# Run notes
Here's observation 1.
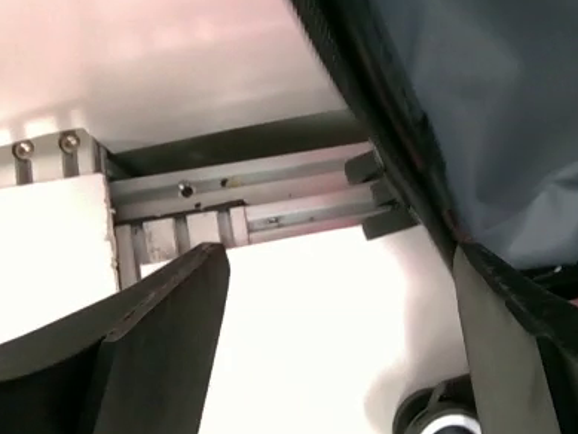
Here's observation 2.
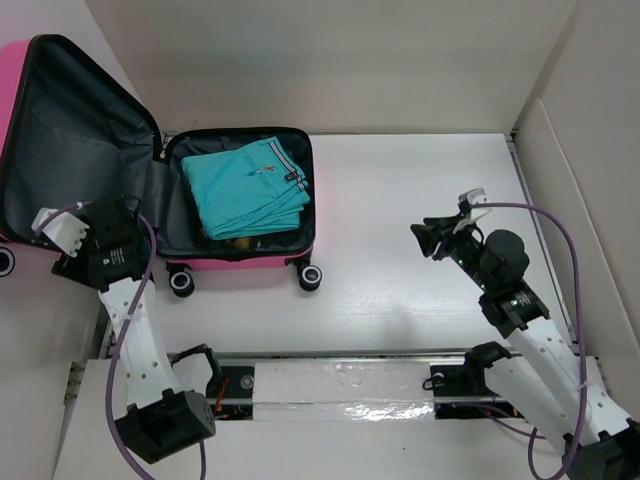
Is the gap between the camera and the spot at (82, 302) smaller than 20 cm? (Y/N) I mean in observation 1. N
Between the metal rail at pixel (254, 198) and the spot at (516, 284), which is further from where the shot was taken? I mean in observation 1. metal rail at pixel (254, 198)
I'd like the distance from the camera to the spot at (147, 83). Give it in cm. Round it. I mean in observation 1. 35
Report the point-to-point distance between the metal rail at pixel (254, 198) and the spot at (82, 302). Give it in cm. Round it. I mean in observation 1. 13
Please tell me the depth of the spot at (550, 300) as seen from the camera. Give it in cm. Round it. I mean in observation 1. 10
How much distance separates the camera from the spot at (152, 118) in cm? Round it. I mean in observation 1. 40
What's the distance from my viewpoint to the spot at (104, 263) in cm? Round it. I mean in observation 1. 40
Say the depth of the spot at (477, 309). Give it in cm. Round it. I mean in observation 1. 12
